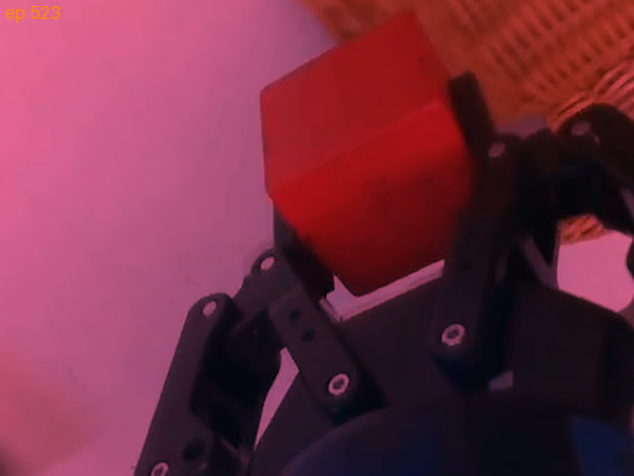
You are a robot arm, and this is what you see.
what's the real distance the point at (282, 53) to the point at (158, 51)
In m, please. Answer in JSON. {"value_m": 0.052}
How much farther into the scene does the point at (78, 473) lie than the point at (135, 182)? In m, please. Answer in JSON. {"value_m": 0.141}
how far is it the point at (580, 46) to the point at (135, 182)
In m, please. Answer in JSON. {"value_m": 0.203}
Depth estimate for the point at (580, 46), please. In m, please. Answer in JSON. {"value_m": 0.360}
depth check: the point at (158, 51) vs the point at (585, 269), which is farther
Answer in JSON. {"value": "point at (585, 269)"}
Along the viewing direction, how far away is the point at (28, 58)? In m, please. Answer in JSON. {"value_m": 0.369}
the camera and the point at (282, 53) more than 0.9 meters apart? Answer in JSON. {"value": false}
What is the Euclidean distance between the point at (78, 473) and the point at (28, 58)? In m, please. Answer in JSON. {"value_m": 0.293}
